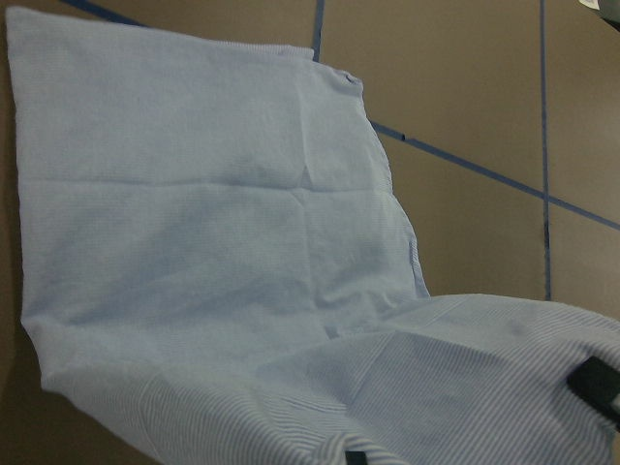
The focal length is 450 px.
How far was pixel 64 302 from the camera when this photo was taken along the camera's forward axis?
328 millimetres

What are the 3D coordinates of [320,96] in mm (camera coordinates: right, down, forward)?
(10, -145, 471)

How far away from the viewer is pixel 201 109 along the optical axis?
1.328 ft

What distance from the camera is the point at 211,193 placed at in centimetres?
39.6

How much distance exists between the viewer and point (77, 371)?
0.282 metres

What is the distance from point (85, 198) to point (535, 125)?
61.4 cm

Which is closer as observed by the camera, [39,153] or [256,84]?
[39,153]

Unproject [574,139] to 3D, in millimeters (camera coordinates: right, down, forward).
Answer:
(420, -151, 713)

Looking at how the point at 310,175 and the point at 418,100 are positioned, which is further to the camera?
the point at 418,100

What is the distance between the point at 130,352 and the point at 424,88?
446 mm

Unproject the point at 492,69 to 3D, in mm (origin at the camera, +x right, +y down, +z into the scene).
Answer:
(258, -235, 637)

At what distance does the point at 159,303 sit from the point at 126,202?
8.4 centimetres

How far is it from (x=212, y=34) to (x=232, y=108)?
0.252 feet

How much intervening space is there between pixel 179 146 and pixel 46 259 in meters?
0.137

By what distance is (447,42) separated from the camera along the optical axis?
59.7 centimetres

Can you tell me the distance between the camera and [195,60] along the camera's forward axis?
0.409 meters

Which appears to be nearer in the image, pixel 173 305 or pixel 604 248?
pixel 173 305

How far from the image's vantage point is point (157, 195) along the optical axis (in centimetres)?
37.1

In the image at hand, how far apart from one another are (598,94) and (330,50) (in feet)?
1.818

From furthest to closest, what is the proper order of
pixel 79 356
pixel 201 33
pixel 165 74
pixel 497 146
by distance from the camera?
1. pixel 497 146
2. pixel 201 33
3. pixel 165 74
4. pixel 79 356

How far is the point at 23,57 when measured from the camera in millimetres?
340

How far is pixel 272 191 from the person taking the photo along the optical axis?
0.427 metres

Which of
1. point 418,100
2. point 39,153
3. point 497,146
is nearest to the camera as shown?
point 39,153
